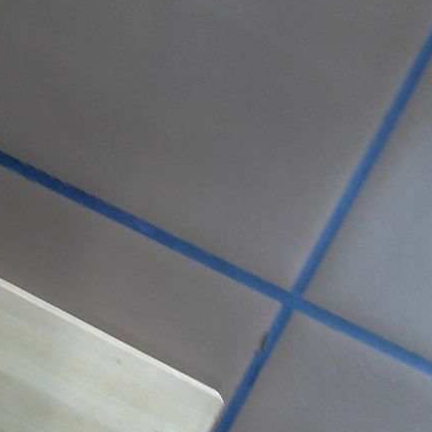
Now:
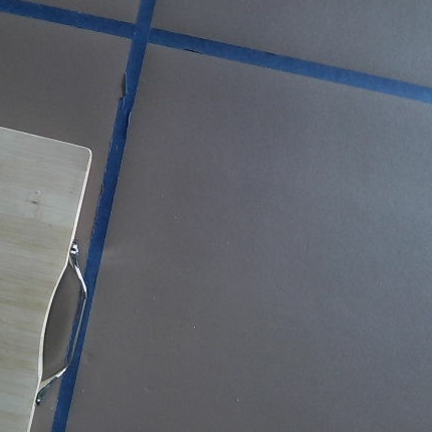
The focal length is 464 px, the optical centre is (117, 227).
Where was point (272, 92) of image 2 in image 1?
[393, 382]
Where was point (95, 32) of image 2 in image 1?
[252, 290]
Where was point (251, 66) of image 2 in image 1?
[381, 354]
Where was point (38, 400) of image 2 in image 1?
out of view
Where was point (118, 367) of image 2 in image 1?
out of view
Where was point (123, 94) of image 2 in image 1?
[261, 350]
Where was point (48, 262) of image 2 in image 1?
out of view
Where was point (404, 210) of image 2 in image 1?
out of view
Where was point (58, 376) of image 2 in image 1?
out of view
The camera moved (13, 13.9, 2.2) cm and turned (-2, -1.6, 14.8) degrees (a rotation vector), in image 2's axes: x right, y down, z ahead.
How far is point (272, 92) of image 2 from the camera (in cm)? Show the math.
Match in image 1: (393, 382)
Lens distortion: small
Corrected for the turn = (393, 382) rotated by (2, 1.6, -14.8) degrees = (437, 289)
Shift in y = 289 - 92 = 197 px
Pixels from centre = 289 - 227 = 62 px
Depth = (focal length * move down - pixels from centre * move ahead) / shift = (464 * 13.9 - 62 * 2.2) / 197 = (6449.6 - 136.4) / 197 = 6313.2 / 197 = 32.0 cm
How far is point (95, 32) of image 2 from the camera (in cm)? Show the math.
Match in image 1: (252, 290)
Lens distortion: small
Corrected for the turn = (252, 290) rotated by (2, 1.6, -14.8) degrees = (275, 236)
Shift in y = 236 - 32 = 204 px
Pixels from centre = 236 - 227 = 9 px
Depth = (focal length * move down - pixels from centre * move ahead) / shift = (464 * 13.9 - 9 * 2.2) / 204 = (6449.6 - 19.8) / 204 = 6429.8 / 204 = 31.5 cm
